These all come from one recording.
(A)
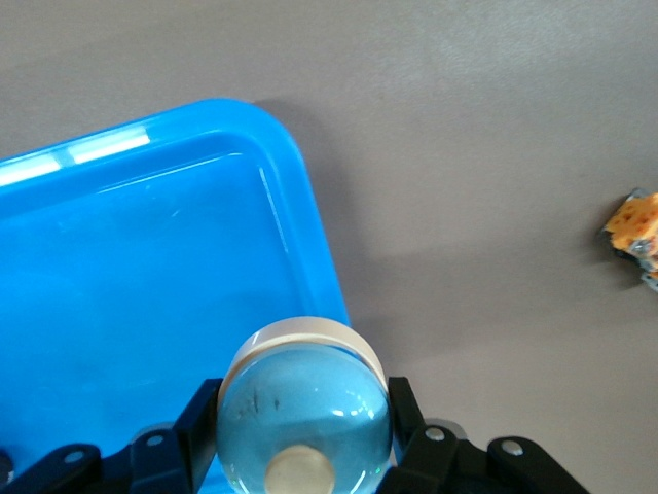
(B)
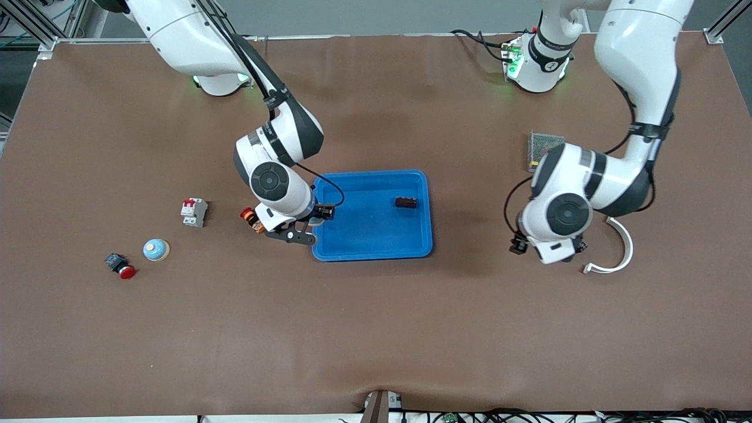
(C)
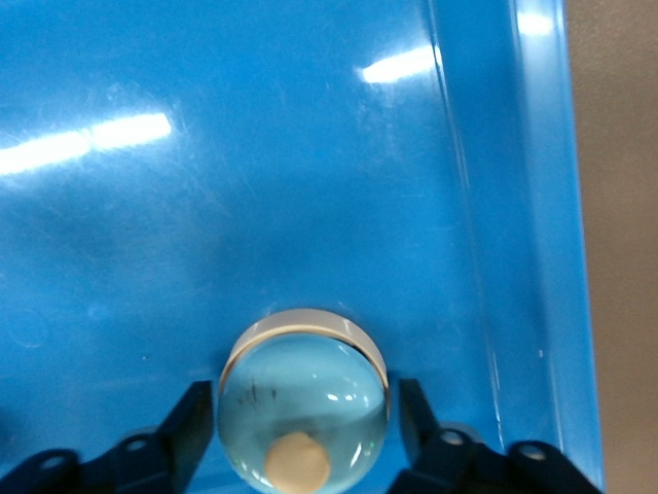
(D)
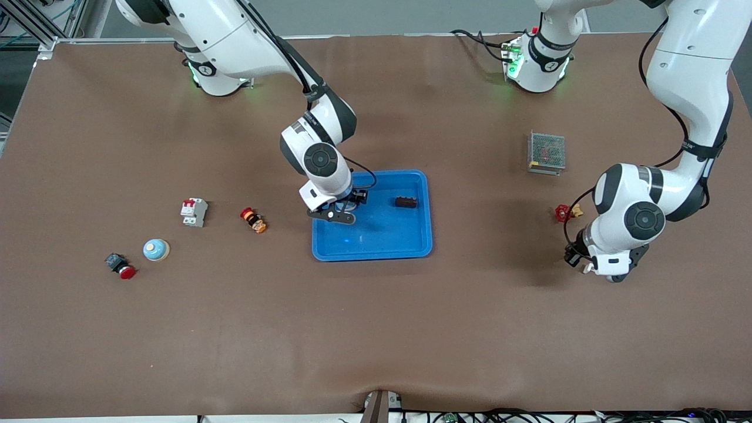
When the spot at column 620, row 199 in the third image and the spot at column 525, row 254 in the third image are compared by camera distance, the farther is the spot at column 620, row 199 in the third image.
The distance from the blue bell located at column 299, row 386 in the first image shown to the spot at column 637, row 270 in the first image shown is 8.0 in.
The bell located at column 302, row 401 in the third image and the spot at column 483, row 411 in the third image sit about 3.1 in from each other.
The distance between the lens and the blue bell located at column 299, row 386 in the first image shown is 4.7 in.
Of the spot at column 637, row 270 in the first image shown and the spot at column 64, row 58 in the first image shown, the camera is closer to the spot at column 64, row 58 in the first image shown.
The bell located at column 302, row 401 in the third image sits 4.8 in from the camera.
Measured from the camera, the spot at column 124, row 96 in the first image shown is 7.6 in away.
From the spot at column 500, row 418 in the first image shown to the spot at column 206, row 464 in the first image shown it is 7.5 in.
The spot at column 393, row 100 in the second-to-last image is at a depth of 5.1 in.
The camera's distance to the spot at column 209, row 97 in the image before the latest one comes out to 5.2 in.
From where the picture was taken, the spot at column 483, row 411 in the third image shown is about 6.2 in away.
